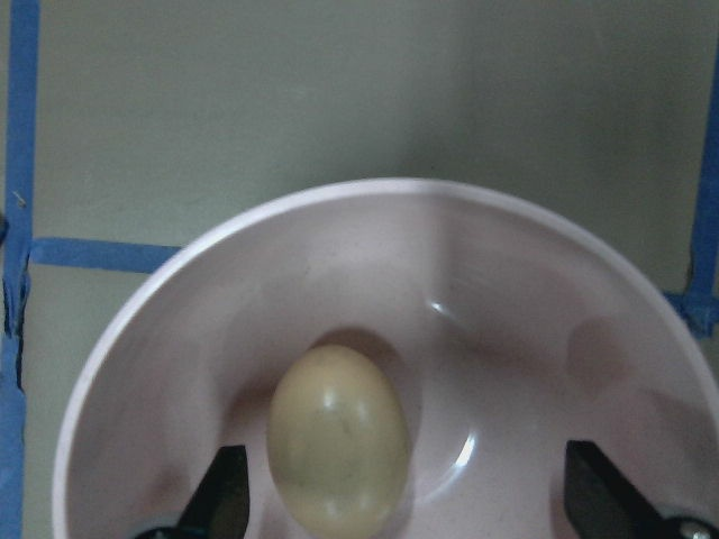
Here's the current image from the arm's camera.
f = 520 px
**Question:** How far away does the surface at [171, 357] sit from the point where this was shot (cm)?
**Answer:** around 13.8 cm

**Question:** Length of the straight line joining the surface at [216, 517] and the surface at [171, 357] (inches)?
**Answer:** around 1.7 in

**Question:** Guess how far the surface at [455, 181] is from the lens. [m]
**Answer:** around 0.177 m

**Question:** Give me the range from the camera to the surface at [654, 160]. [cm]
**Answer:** around 17.6 cm

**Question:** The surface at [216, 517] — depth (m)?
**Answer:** around 0.116 m

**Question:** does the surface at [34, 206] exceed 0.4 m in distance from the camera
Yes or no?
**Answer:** no

